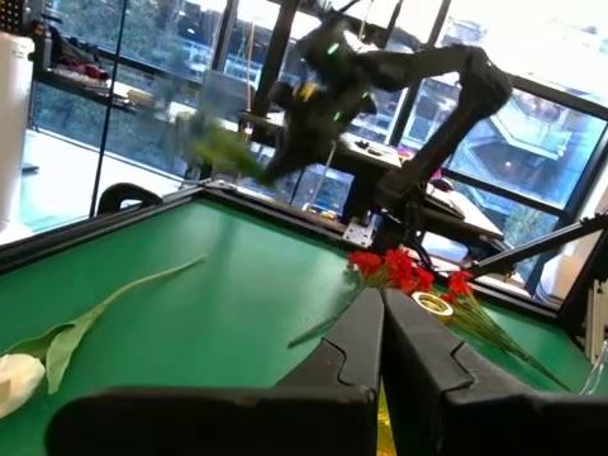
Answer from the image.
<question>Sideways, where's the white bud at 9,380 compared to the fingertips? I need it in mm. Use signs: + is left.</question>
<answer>+209</answer>
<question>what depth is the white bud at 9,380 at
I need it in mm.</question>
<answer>243</answer>
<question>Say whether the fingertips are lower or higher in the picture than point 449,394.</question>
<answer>higher</answer>
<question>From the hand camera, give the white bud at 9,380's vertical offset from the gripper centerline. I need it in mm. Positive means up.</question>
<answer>-111</answer>
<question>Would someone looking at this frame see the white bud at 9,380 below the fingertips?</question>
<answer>yes</answer>
